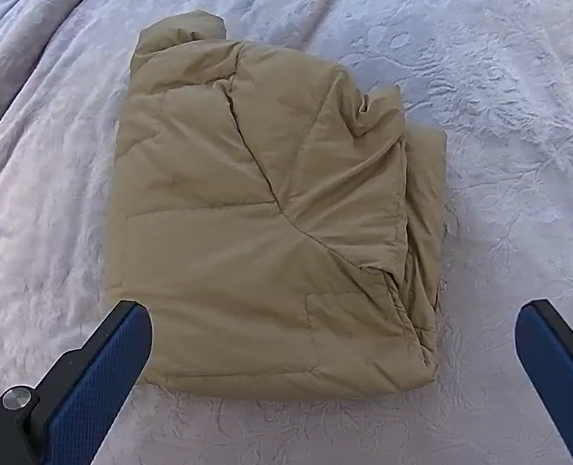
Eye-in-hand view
(1) Depth reading at the surface at 286,245? Answer in inches. Reply in plain English.
Solution: The scene depth at the surface at 286,245 is 11.7 inches.
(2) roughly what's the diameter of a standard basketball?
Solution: A standard men's basketball is about 24 cm in diameter.
(3) Are the camera and the surface at 276,316 separated by more than 7 inches? (yes/no)
Solution: yes
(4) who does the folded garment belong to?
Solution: Can't tell who owns it from the photo.
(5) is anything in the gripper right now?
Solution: No, nothing held
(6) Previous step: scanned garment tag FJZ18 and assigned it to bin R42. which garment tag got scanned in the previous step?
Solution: The scanned garment tag was FJZ18.
(7) How far off is the tan quilted puffer jacket at 274,223 from whoever took this picture? Answer in inches. Reply in plain English.
Solution: From where the picture was taken, the tan quilted puffer jacket at 274,223 is about 12.0 inches away.
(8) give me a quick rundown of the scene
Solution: A tan, padded-looking garment is folded into a rough rectangle on a pale, plush-looking fabric surface. Dark gripper fingers with blue pads show at the lower left and right edges.
(9) Give me the direct distance from the tan quilted puffer jacket at 274,223 to the surface at 192,288. Answer in inches. Reply in plain English.
Solution: Straight-line distance, the tan quilted puffer jacket at 274,223 to the surface at 192,288: 2.9 inches.
